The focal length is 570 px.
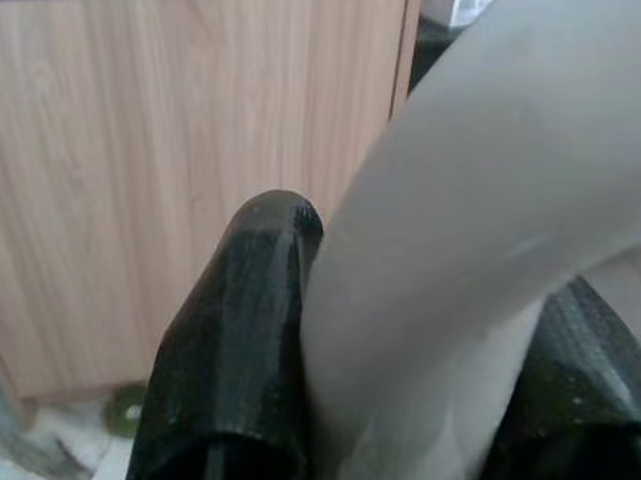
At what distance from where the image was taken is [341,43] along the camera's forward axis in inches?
24.05

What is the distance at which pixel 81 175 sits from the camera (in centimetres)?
62.2

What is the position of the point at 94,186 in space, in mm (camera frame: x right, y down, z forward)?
(-260, -62, 636)

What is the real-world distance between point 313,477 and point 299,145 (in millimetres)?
629

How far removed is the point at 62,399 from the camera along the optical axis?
893 millimetres

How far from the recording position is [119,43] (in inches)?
21.28

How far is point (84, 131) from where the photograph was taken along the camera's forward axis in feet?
1.94

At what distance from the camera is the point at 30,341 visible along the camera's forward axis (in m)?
0.76

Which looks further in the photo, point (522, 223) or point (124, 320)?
point (124, 320)

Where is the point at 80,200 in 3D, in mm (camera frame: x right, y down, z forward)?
(-280, -46, 643)

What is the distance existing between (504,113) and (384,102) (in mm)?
633

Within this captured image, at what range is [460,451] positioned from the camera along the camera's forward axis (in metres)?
0.06

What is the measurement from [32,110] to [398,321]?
23.52 inches

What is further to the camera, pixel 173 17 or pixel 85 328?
pixel 85 328

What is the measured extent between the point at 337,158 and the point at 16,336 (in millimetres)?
496

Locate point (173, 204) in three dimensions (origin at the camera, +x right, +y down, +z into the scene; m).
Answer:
(-0.179, -0.044, 0.683)

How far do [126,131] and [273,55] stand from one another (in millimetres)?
181

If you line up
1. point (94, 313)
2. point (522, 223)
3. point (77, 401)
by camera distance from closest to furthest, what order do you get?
point (522, 223), point (94, 313), point (77, 401)

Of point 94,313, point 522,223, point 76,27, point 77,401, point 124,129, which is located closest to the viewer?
point 522,223

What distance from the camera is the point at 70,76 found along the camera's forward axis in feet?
1.80

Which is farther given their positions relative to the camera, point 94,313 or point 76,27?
point 94,313

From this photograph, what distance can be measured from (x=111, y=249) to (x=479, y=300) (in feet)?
2.27

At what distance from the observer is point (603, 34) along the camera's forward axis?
0.198 ft
